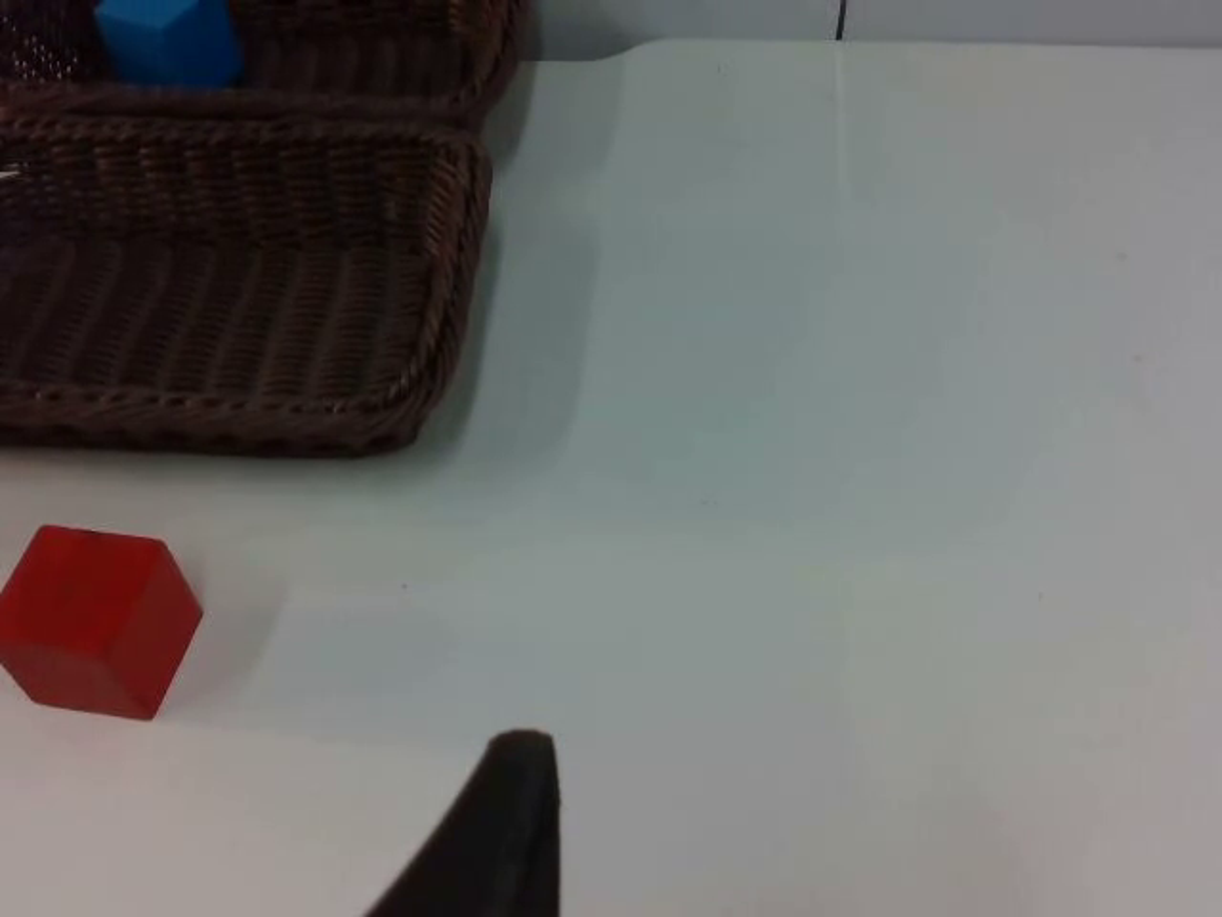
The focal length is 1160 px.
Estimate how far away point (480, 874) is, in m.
0.088
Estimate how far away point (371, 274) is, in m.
0.569
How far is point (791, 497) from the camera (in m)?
0.490
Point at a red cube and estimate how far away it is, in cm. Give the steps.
Pixel: (96, 619)
Edge pixels: (85, 712), (111, 534)
Apparent size = √((111 - 85)² + (712 - 534)²) = 180 px
Real size ≈ 6.6 cm
Distance = focal length · real size / apparent size = 1160 · 6.6 / 180 = 42.5 cm
